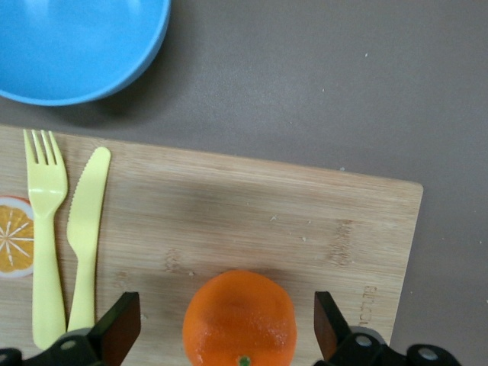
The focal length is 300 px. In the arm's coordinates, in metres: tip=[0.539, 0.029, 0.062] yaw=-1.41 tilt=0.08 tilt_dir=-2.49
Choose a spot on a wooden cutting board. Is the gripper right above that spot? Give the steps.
Wooden cutting board: pixel (188, 216)
Going straight down, the gripper lands at: (229, 270)
Gap right in the image ≈ -0.028 m
Gap up in the image ≈ 0.032 m
Image right, in the arm's axes = (cos(yaw), sin(yaw)) = (cos(-1.41), sin(-1.41)) = (0.160, -0.987)
Image up, in the arm's axes = (-sin(yaw), cos(yaw)) = (0.987, 0.160)
Move = gap right × image right + gap up × image up = -0.028 × (0.160, -0.987) + 0.032 × (0.987, 0.160) = (0.027, 0.033) m
Target = tip + move = (0.539, 0.029) + (0.027, 0.033) = (0.566, 0.062) m
Distance to move = √(0.027² + 0.033²) = 0.043 m
Lined up (within 0.02 m)? 0.043 ≥ 0.02, so no
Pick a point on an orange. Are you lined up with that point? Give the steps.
Orange: pixel (239, 323)
Going straight down, the gripper lands at: (229, 270)
Gap right in the image ≈ 0.006 m
Gap up in the image ≈ -0.019 m
Image right, in the arm's axes = (cos(yaw), sin(yaw)) = (cos(-1.41), sin(-1.41)) = (0.160, -0.987)
Image up, in the arm's axes = (-sin(yaw), cos(yaw)) = (0.987, 0.160)
Move = gap right × image right + gap up × image up = 0.006 × (0.160, -0.987) + (-0.019) × (0.987, 0.160) = (-0.018, -0.009) m
Target = tip + move = (0.539, 0.029) + (-0.018, -0.009) = (0.521, 0.020) m
Distance to move = √((-0.018)² + (-0.009)²) = 0.02012 m
Lined up (within 0.02 m)? 0.02012 ≥ 0.02, so no
